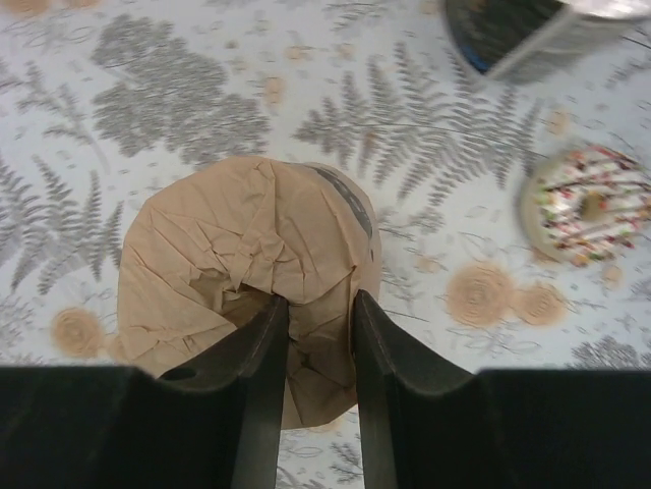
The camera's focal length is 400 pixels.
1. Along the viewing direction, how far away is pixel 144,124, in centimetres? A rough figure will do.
About 27cm.
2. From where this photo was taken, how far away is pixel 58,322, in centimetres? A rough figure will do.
29cm.
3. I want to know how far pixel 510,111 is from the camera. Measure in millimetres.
253mm, roughly.
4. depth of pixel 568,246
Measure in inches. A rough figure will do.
That's 9in.
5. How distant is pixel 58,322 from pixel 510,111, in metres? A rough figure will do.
roughly 0.35m
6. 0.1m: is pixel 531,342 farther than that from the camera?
yes
